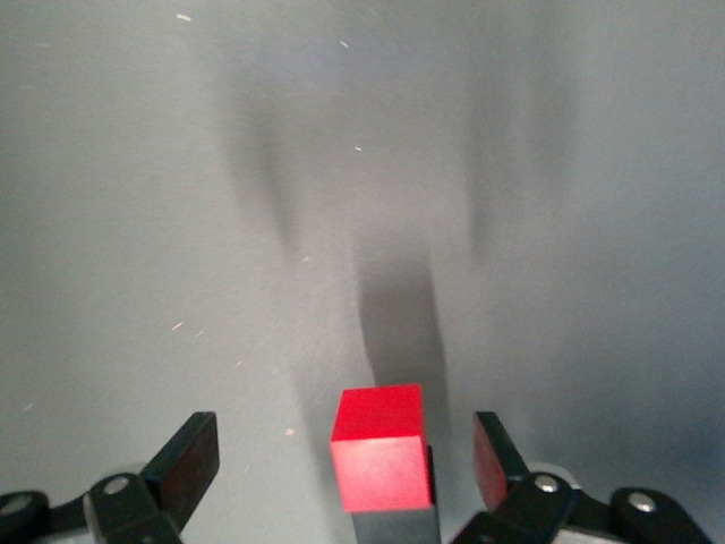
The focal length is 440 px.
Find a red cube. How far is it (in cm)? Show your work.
Pixel: (378, 447)
Endpoints: (373, 388), (385, 510)
Apparent size = √((385 - 373)² + (510 - 388)²) = 123 px
Actual size ≈ 4.9 cm
Distance = focal length × actual size / apparent size = 440 × 4.9 / 123 = 17.5 cm
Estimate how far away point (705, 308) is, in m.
0.232
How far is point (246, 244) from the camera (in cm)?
22.0
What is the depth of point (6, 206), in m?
0.213
